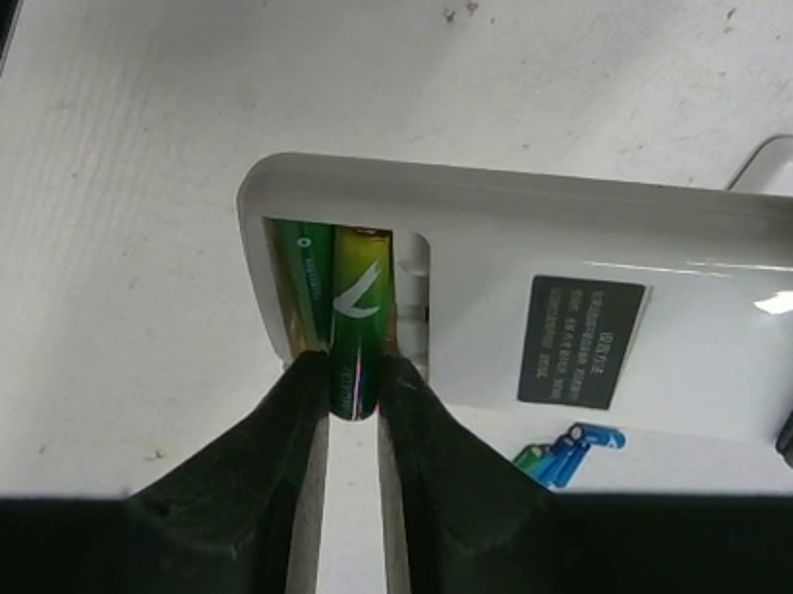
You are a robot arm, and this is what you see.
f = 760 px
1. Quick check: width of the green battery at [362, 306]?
Just about 1.0 centimetres.
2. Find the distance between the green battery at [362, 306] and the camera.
The green battery at [362, 306] sits about 12.9 centimetres away.
